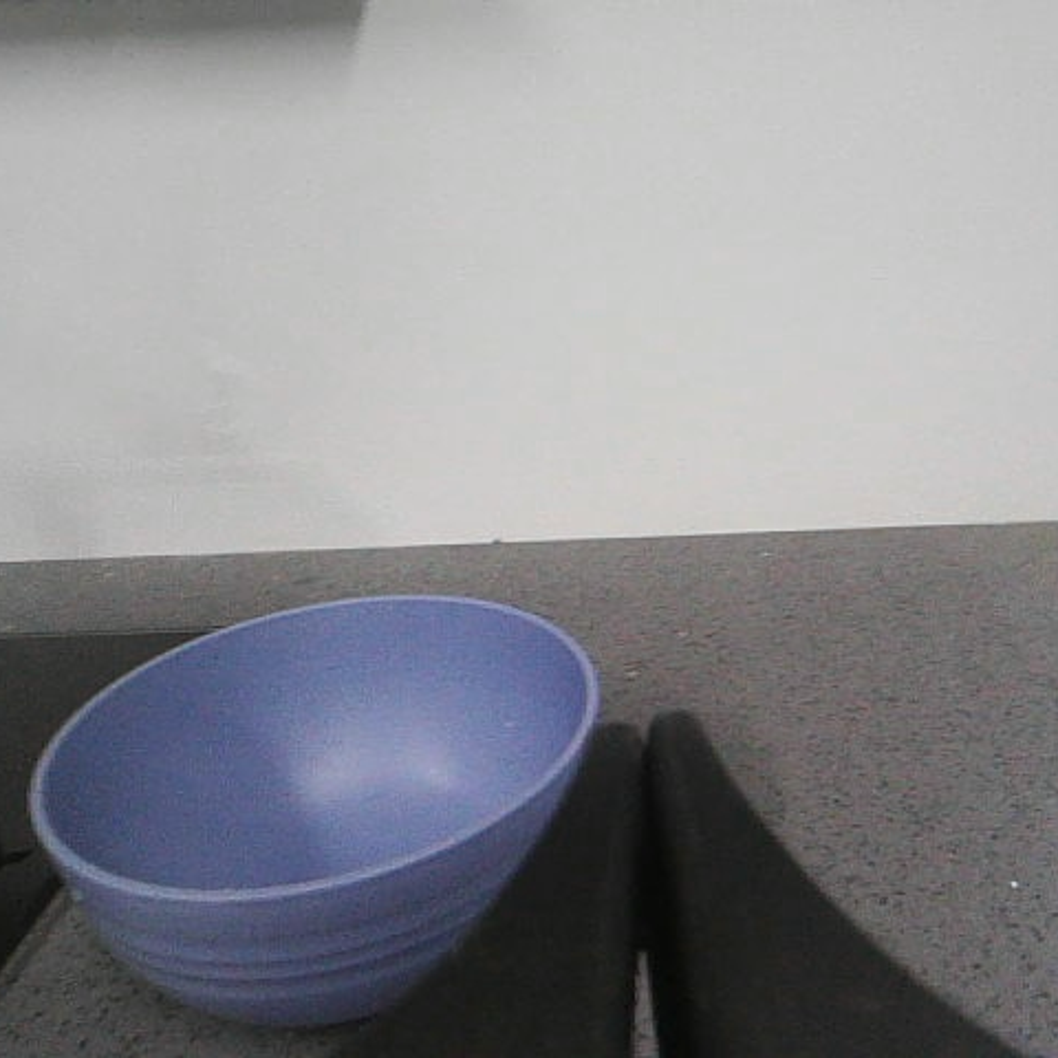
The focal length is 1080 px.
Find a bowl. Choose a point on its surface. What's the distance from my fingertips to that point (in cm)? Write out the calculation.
Where the fingertips would meet: at (656, 799), depth ≈ 11.7 cm
Bowl: at (281, 816), depth ≈ 35.5 cm
Forward = object depth - fingertip depth = 35.5 - 11.7 = 23.8 cm
Right of the fingertips ≈ -12.1 cm
Down from the fingertips ≈ 7.0 cm
Straight-line distance = sqrt(forward^2 + right^2 + down^2) = sqrt(23.8^2 + (-12.1)^2 + 7.0^2) = 27.6 cm
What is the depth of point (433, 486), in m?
0.602
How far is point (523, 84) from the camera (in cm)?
52.6
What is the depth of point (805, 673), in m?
0.459
